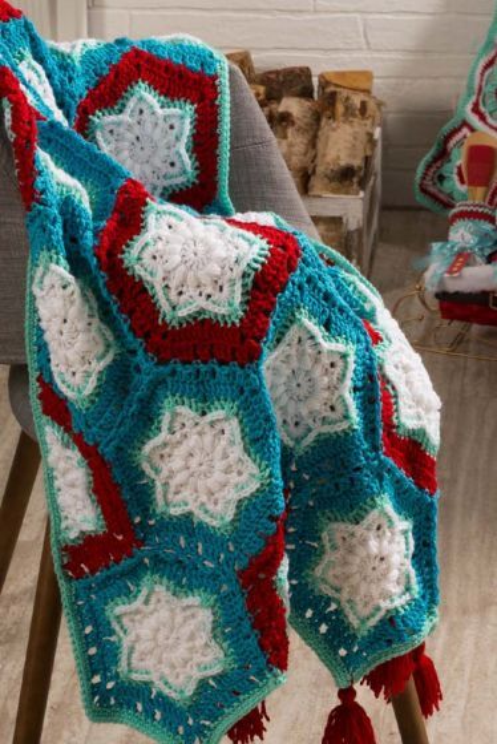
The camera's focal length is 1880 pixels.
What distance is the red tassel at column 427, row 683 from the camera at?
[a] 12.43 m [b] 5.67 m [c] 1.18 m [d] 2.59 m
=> d
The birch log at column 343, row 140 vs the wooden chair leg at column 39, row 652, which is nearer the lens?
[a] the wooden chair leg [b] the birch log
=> a
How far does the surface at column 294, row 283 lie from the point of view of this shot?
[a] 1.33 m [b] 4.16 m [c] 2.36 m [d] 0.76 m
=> c
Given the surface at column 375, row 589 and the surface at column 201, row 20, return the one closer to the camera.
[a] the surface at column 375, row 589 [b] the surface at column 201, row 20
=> a
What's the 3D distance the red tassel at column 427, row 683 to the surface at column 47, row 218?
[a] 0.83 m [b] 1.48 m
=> a
